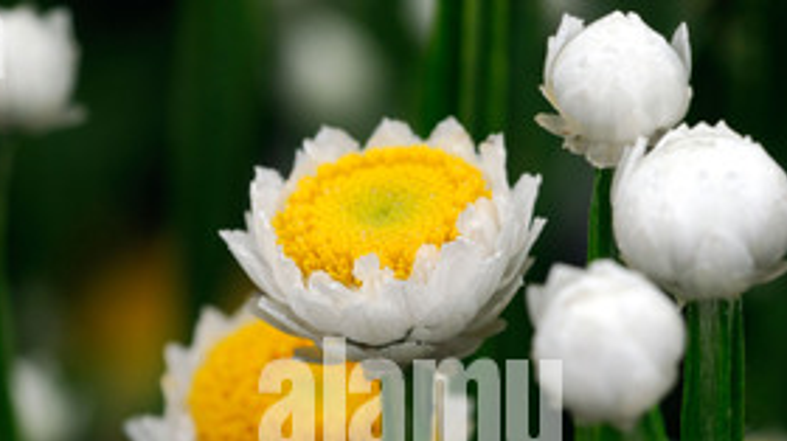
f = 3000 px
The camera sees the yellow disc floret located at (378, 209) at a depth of 16 cm.
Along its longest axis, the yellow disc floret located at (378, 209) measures 1 cm.
